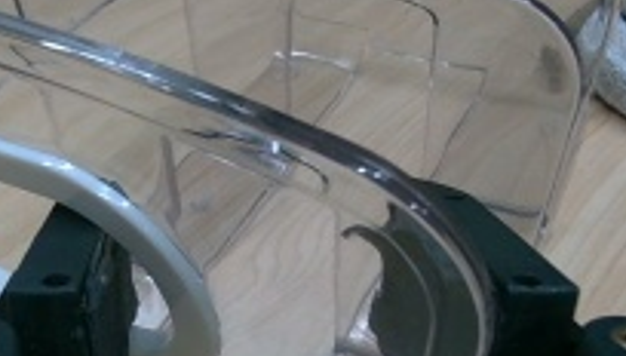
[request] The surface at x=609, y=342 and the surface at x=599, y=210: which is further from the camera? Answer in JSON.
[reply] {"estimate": "surface at x=599, y=210"}
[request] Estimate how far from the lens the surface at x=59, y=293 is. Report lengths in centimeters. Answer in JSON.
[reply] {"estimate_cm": 7.3}
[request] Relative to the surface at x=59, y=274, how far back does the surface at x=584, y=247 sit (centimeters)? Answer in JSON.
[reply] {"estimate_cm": 16.9}
